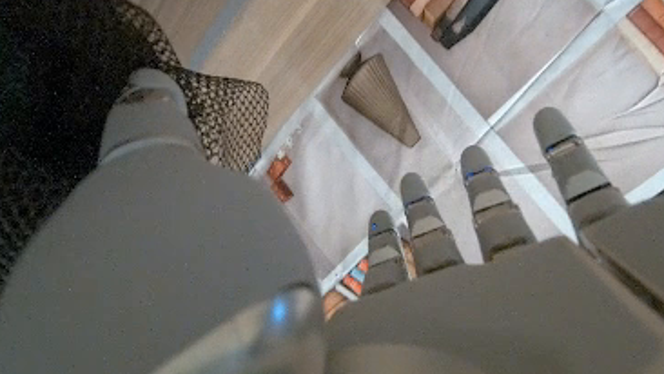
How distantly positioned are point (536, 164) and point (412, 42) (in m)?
0.200

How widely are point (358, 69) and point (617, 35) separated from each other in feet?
0.962

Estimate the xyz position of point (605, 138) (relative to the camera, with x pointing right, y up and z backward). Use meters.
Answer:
(0.299, 0.049, -0.422)

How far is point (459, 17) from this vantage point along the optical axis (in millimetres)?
457

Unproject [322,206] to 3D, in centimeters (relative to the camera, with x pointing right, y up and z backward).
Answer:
(-1.3, -2.5, -61.1)

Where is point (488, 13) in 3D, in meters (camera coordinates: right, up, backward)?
(0.180, 0.182, -0.442)

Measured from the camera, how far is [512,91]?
1.480 ft

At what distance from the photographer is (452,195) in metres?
0.516

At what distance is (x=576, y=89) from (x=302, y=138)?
356 mm

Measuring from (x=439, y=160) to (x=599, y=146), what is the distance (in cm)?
17.7

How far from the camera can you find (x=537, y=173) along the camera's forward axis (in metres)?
0.462

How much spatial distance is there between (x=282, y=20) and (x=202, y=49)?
0.265ft

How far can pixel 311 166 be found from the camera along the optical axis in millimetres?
599

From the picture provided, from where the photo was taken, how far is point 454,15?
45.9cm

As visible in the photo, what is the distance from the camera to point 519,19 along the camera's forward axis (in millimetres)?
429

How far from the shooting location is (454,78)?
477 millimetres

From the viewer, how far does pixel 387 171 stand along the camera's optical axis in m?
0.548
